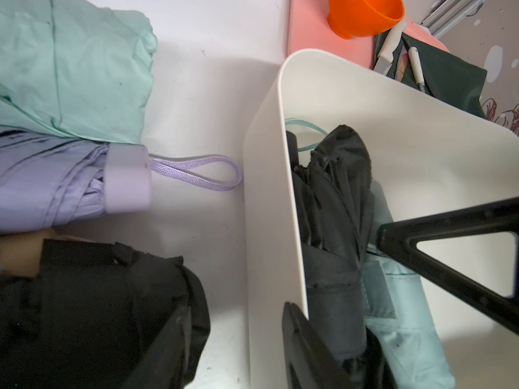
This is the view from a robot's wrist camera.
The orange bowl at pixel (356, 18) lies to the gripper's right.
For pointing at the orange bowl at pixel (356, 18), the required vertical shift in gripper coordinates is up.
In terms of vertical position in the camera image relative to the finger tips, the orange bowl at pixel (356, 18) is further up.
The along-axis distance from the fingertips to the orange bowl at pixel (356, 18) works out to 28.1 cm.
